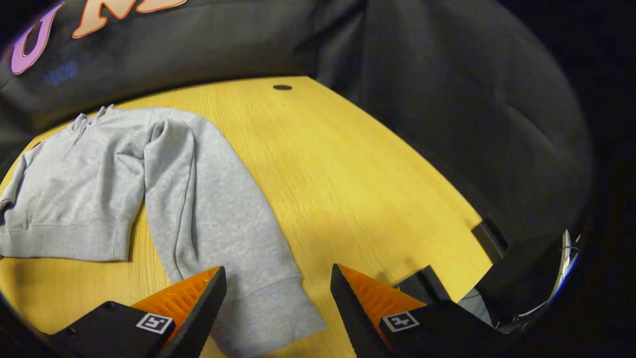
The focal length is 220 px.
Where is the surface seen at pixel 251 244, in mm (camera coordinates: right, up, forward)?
(-62, -73, 189)

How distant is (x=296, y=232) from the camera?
214 mm

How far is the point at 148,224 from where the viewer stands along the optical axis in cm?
17.5

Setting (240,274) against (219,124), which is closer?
(240,274)

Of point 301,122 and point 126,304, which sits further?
point 301,122

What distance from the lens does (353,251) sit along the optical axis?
209 mm

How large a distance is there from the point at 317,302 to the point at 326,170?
0.641 ft

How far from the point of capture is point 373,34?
0.627 metres

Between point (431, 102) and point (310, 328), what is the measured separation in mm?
762

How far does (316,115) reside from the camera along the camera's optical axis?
17.15 inches

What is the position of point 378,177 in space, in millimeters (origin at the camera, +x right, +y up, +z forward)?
(91, 3, 306)

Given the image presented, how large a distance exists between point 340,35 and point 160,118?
2.324ft

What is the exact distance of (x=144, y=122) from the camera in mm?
312

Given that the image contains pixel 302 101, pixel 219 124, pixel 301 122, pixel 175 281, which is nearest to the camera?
pixel 175 281

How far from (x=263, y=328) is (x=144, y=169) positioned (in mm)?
270

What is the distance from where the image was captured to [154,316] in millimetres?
51

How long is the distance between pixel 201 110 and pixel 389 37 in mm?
721

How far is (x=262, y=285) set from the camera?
15.9 cm

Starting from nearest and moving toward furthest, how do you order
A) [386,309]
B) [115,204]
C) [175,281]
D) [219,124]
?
[386,309] < [175,281] < [115,204] < [219,124]

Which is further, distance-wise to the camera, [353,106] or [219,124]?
[353,106]

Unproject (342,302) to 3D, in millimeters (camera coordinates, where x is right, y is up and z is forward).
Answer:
(19, -85, 109)

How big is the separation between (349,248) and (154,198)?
23.8cm

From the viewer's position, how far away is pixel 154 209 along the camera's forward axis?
0.622 feet
